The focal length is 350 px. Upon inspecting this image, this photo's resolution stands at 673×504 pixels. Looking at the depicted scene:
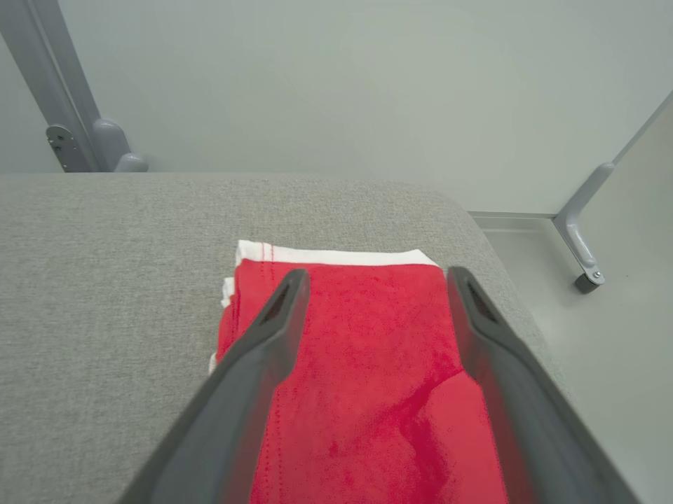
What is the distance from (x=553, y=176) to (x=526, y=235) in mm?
201

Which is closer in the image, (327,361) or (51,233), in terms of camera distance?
(327,361)

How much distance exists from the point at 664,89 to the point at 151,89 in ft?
2.429

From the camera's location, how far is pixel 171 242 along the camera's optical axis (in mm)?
252

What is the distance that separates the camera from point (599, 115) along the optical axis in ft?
1.710

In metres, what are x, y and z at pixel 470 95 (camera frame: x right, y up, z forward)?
(0.194, 0.228, 0.485)

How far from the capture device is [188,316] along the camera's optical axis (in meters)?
0.219

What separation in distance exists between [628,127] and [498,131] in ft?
0.771

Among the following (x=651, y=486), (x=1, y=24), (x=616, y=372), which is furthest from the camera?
(x=616, y=372)

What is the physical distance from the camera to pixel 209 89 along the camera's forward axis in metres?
0.437

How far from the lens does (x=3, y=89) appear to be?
399 millimetres

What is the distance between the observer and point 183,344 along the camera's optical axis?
0.682ft

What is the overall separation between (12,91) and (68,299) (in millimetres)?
354

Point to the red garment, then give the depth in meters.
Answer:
(364, 350), 0.183 meters

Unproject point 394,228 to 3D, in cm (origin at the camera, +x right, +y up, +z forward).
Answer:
(5.0, 2.0, 29.6)

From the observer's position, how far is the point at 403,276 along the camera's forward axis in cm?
20.7

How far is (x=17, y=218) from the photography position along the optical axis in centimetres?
24.9

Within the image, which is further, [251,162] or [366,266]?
[251,162]
